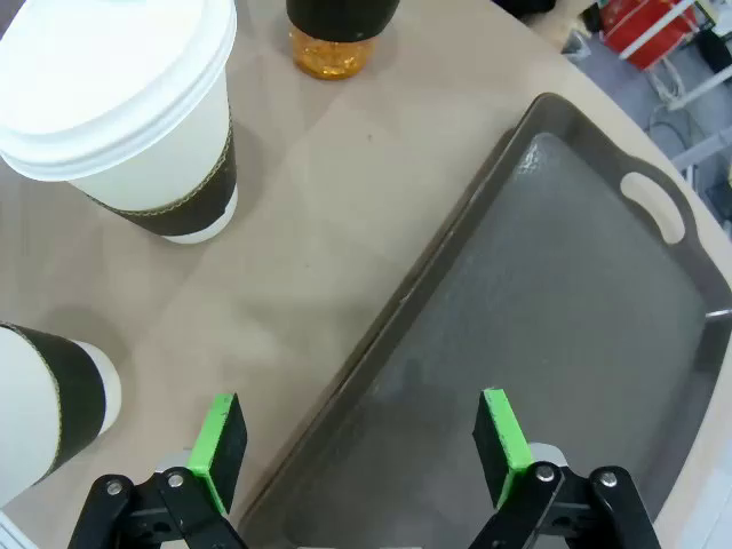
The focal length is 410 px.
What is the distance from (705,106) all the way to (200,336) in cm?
274.8

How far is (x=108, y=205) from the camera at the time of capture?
0.14 metres

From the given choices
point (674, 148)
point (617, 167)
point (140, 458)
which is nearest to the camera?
point (140, 458)

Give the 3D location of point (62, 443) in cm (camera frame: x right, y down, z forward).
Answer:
(-13.2, 6.9, 13.6)

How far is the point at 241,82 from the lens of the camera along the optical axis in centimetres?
25.8

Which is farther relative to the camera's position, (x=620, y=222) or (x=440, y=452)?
(x=620, y=222)

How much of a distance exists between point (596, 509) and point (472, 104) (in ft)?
0.93

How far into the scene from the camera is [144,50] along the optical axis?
83mm

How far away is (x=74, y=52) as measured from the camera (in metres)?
0.08

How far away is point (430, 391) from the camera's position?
0.820ft

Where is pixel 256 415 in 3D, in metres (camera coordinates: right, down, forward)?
(-0.066, 0.078, 0.233)

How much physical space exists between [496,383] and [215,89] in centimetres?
23.3

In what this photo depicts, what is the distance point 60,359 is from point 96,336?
2.86 inches

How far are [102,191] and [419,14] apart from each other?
0.29 m

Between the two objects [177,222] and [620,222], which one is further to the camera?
[620,222]

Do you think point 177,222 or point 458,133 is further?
point 458,133

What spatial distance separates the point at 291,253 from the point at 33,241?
0.18 m

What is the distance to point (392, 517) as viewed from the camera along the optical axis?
0.23m

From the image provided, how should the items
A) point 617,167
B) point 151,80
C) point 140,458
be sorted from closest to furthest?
point 151,80 < point 140,458 < point 617,167

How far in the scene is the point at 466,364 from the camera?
0.840 feet

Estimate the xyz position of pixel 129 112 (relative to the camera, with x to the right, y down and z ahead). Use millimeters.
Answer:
(-59, -43, 85)

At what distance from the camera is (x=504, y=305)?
0.874 feet

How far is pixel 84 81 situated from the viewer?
8.0 cm
